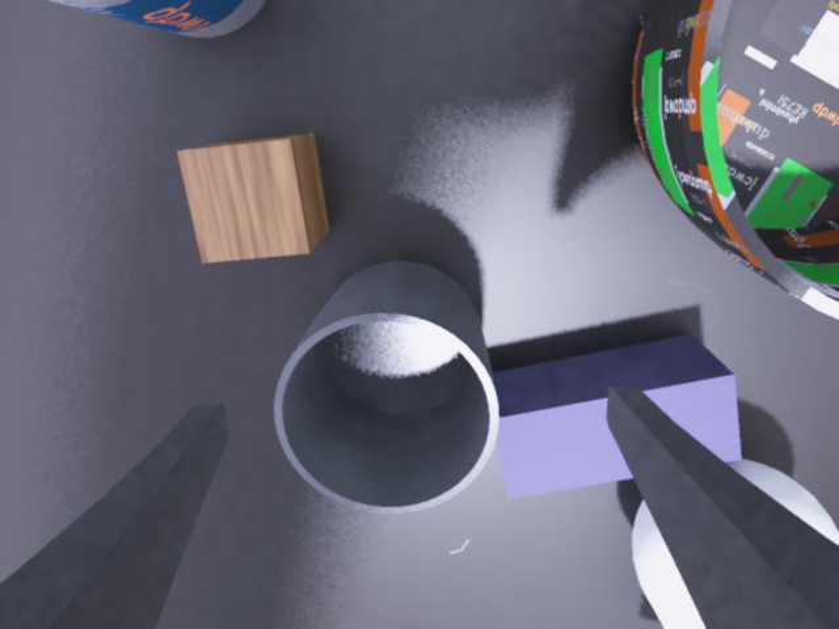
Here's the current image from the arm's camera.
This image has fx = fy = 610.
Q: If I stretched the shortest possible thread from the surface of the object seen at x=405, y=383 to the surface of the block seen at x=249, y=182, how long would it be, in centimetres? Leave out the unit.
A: 1.4
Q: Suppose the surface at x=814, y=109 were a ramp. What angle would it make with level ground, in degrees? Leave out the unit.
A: 0
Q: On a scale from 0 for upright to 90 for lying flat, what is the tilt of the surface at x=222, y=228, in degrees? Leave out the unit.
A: 90
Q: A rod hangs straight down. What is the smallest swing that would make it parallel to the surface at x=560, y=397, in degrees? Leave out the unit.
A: 0
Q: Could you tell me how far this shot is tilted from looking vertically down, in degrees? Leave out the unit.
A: 19
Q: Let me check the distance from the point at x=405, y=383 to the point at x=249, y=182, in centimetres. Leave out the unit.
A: 7.9
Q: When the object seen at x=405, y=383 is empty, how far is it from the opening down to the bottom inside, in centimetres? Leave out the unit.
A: 4.8
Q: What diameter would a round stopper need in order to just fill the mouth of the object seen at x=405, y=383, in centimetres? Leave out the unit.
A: 5.0
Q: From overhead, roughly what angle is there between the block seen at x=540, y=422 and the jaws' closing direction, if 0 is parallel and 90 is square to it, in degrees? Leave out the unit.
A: 11
